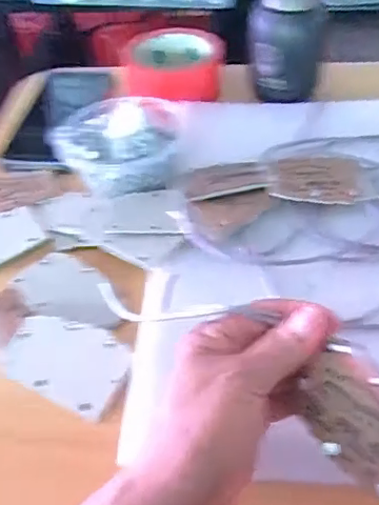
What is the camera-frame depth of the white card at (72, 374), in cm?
38.9
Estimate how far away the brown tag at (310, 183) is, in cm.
46.6
